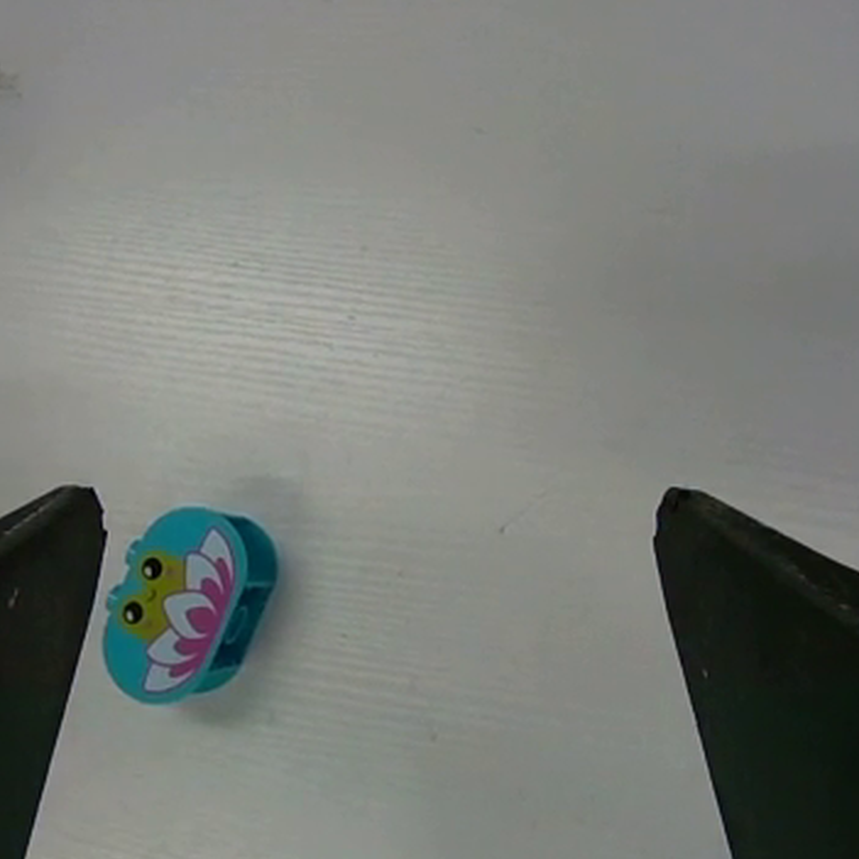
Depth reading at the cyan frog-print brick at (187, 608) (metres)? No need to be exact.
0.30 metres
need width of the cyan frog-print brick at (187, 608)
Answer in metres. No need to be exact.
0.05 metres
